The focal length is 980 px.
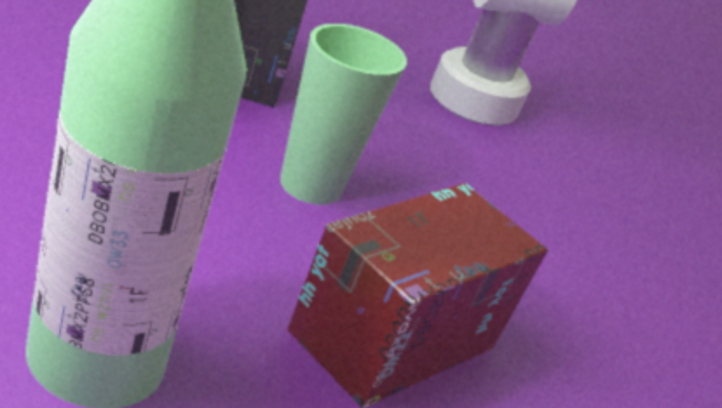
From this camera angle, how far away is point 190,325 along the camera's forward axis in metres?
0.559

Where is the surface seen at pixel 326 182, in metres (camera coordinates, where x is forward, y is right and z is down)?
(0.687, -0.024, -0.015)

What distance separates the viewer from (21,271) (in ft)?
1.803

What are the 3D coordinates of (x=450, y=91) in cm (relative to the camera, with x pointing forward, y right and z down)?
(86.7, 7.5, -9.5)

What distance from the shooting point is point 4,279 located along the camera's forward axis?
53.9 centimetres

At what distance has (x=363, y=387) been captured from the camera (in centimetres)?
54.4

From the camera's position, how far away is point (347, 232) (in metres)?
0.537

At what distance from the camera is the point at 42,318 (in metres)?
0.467

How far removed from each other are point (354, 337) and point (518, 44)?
394mm

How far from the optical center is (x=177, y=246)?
44.1 cm

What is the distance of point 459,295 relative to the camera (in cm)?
54.0

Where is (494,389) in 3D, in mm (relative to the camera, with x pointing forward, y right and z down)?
(599, 79, 111)

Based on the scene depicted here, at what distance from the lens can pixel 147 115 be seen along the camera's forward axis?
15.38 inches
